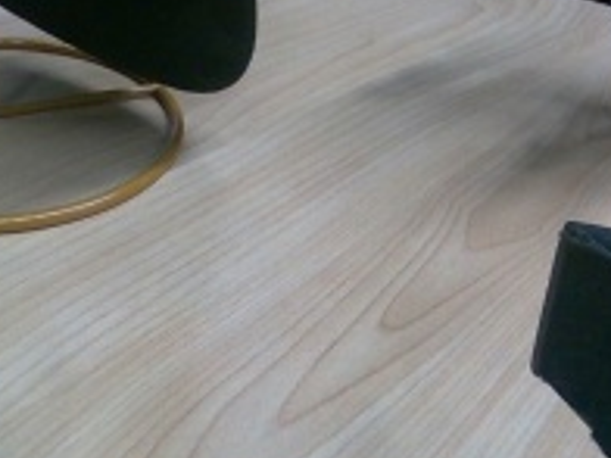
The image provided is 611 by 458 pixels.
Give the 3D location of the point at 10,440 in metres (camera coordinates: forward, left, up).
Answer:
(0.148, 0.068, -0.050)

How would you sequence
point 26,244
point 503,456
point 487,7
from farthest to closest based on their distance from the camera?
point 487,7 > point 26,244 > point 503,456

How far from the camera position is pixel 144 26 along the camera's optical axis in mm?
230

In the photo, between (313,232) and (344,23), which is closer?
(313,232)

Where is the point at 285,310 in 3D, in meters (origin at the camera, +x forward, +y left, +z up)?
(0.205, 0.007, -0.024)

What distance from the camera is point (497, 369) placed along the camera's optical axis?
20.3cm

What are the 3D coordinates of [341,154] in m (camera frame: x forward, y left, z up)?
(0.289, -0.013, 0.031)

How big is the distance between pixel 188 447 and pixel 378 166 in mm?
159

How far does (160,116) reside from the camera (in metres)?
0.288

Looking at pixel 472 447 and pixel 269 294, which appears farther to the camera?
pixel 269 294

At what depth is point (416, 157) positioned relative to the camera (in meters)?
0.299

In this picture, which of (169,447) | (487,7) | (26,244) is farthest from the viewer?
(487,7)

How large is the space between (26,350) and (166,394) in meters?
0.040

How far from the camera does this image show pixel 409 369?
0.644ft

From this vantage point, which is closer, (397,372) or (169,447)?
(169,447)

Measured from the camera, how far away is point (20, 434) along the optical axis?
0.150m

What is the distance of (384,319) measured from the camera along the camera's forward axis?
0.692 ft

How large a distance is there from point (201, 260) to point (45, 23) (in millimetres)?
129

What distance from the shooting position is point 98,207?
223 millimetres

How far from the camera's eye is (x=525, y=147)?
1.063 feet

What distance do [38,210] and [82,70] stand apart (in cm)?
11.9

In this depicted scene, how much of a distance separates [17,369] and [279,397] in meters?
0.068

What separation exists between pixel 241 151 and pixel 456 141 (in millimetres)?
100
